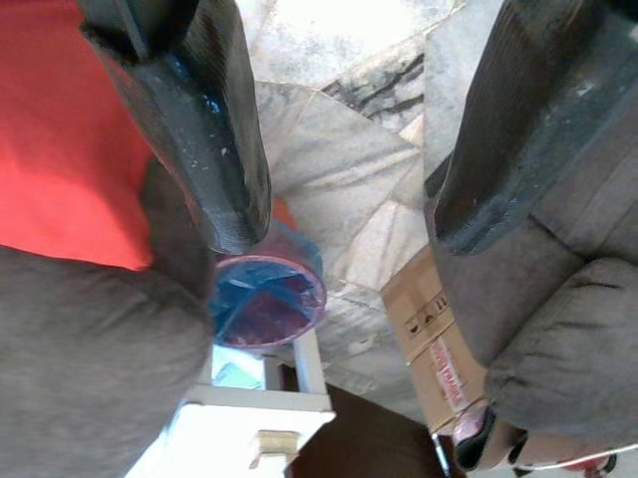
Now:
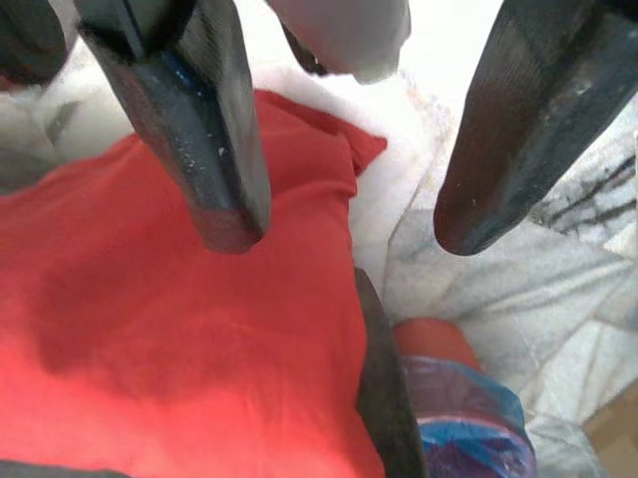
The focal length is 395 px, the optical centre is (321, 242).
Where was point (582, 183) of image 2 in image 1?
[385, 73]
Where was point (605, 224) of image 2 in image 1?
[401, 114]
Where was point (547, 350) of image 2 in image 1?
[356, 225]
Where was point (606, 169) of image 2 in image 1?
[403, 63]
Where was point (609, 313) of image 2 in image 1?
[402, 194]
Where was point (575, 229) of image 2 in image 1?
[379, 116]
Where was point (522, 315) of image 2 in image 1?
[337, 192]
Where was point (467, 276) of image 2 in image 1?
[291, 152]
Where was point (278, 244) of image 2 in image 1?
[63, 38]
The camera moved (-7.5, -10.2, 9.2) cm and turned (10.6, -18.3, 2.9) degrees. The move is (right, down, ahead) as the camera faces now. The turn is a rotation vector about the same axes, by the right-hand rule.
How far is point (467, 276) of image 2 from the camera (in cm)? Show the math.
Match in image 1: (291, 152)
Lens distortion: small
Corrected for the turn = (291, 152) rotated by (-10.6, 18.3, -2.9) degrees = (416, 224)
Disparity in y = 224 − 276 = -52 px
Pixels from centre = 224 − 242 = -18 px
Depth = (focal length × move down − pixels from centre × move ahead) / disparity = (395 × (-10.2) − (-18) × 9.2) / (-52) = (-4029 − (-165.6)) / (-52) = -3863.4 / (-52) = 74.3 cm
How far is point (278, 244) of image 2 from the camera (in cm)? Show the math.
Match in image 1: (63, 38)
Lens distortion: small
Corrected for the turn = (63, 38) rotated by (-10.6, 18.3, -2.9) degrees = (221, 151)
Disparity in y = 151 − 244 = -93 px
Pixels from centre = 151 − 242 = -91 px
Depth = (focal length × move down − pixels from centre × move ahead) / disparity = (395 × (-10.2) − (-91) × 9.2) / (-93) = (-4029 − (-837.2)) / (-93) = -3191.8 / (-93) = 34.3 cm
